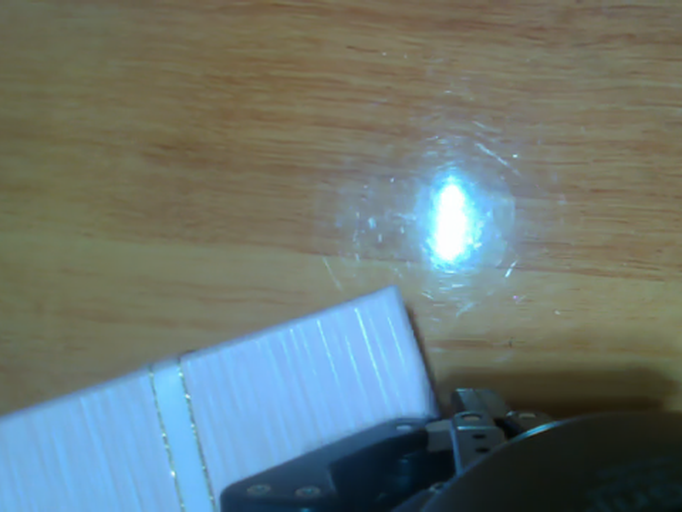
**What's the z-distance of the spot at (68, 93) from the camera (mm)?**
309 millimetres.

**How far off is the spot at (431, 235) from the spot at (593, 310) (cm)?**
7.4 centimetres.

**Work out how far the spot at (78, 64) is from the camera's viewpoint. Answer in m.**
0.309 metres.

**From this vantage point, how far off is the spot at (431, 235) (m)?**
0.276 metres.

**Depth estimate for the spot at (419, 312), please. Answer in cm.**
27.5 centimetres.

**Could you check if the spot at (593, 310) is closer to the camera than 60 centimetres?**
Yes.

